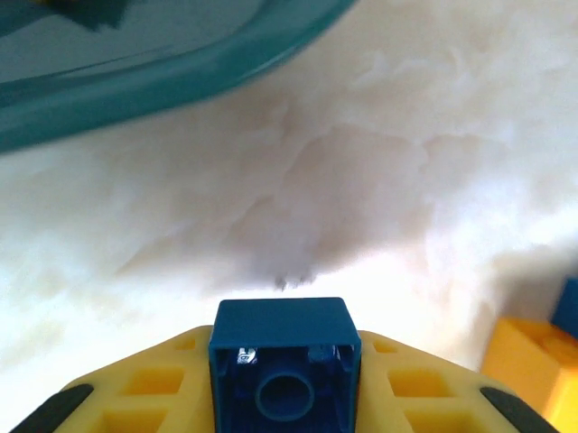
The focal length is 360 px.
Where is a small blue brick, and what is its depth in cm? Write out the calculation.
Pixel: (285, 355)
Endpoints: (209, 365), (359, 365)
Size in pixels = 359 − 209 = 150 px
Actual size ≈ 3.0 cm
Distance = focal length × actual size / size in pixels = 360 × 3.0 / 150 = 7.2 cm
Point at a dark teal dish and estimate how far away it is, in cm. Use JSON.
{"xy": [87, 65], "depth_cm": 10.3}
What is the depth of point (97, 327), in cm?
12.5
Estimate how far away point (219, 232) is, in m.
0.12
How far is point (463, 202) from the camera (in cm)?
12.0
